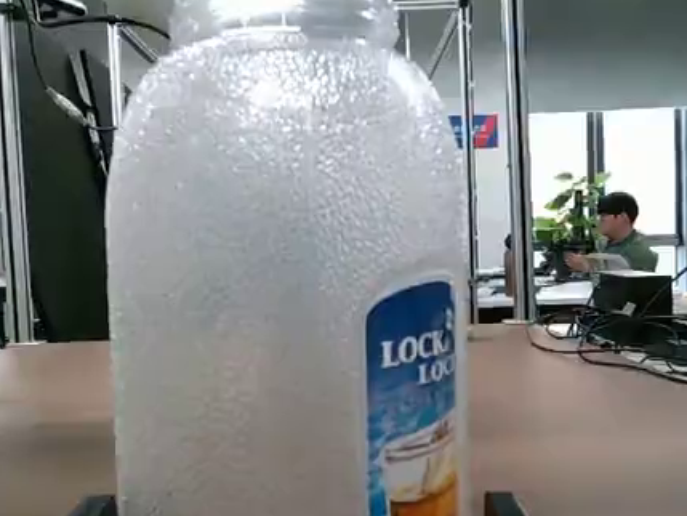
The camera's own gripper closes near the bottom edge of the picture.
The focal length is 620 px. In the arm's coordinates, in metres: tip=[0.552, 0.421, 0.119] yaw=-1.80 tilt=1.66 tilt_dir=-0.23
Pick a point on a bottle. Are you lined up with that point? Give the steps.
Bottle: pixel (287, 197)
Going straight down, the gripper lands: below the image
Offset right in the image ~ 0.001 m
Offset up in the image ~ -0.035 m (measured parallel to the ground, though from here the point appears above the landing spot)
Image right, in the arm's axes = (cos(yaw), sin(yaw)) = (cos(-1.80), sin(-1.80)) = (-0.227, -0.974)
Image up, in the arm's axes = (-sin(yaw), cos(yaw)) = (0.974, -0.227)
Move = offset right * image right + offset up * image up = 0.001 * (-0.227, -0.974) + (-0.035) * (0.974, -0.227) = (-0.034, 0.007) m
New position = tip + move = (0.552, 0.421) + (-0.034, 0.007) = (0.518, 0.428) m
Distance to move = sqrt((-0.034)**2 + 0.007**2) = 0.035 m
Lined up (within 0.02 m)? 0.035 >= 0.02, so no
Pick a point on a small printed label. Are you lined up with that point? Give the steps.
Small printed label: pixel (412, 326)
Going straight down, the gripper lands: below the image
Offset right in the image ~ 0.025 m
Offset up in the image ~ -0.028 m (measured parallel to the ground, though from here the point appears above the landing spot)
Image right, in the arm's axes = (cos(yaw), sin(yaw)) = (cos(-1.80), sin(-1.80)) = (-0.227, -0.974)
Image up, in the arm's axes = (-sin(yaw), cos(yaw)) = (0.974, -0.227)
Move = offset right * image right + offset up * image up = 0.025 * (-0.227, -0.974) + (-0.028) * (0.974, -0.227) = (-0.033, -0.018) m
New position = tip + move = (0.552, 0.421) + (-0.033, -0.018) = (0.519, 0.403) m
Distance to move = sqrt((-0.033)**2 + (-0.018)**2) = 0.038 m
Lined up (within 0.02 m)? 0.038 >= 0.02, so no
